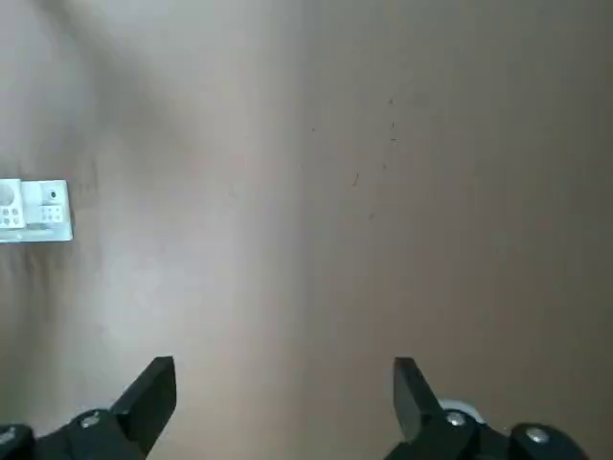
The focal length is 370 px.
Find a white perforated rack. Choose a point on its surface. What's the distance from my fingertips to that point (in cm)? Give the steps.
Where the fingertips would meet: pixel (287, 361), depth ≈ 15.6 cm
White perforated rack: pixel (34, 208), depth ≈ 60.7 cm
Forward = object depth - fingertip depth = 60.7 - 15.6 = 45.1 cm
Right of the fingertips ≈ -44.2 cm
Down from the fingertips ≈ -9.3 cm
Total distance = sqrt(forward^2 + right^2 + down^2) = sqrt(45.1^2 + (-44.2)^2 + (-9.3)^2) = 63.8 cm
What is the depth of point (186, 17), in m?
0.568
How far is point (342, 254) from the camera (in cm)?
59.3
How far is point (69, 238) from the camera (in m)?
0.616
